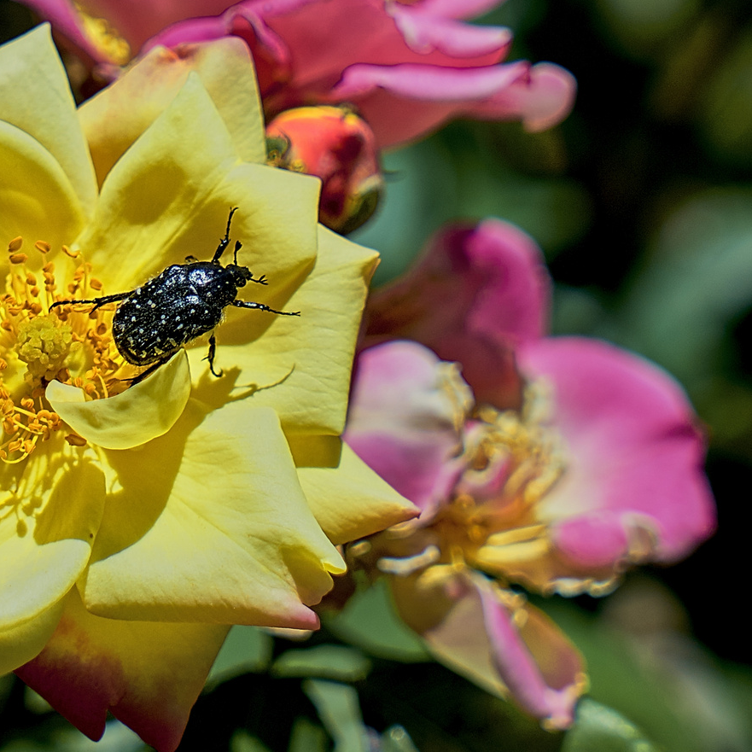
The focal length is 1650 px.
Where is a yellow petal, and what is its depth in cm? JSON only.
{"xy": [212, 527], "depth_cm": 11.1}
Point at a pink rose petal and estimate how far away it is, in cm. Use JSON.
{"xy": [621, 451], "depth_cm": 14.7}
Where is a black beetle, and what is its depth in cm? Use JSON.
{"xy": [179, 307], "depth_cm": 11.7}
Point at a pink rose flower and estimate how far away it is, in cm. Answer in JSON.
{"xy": [515, 463], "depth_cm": 14.1}
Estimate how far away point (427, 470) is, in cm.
12.5
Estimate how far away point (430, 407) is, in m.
0.124
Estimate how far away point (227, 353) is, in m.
0.122
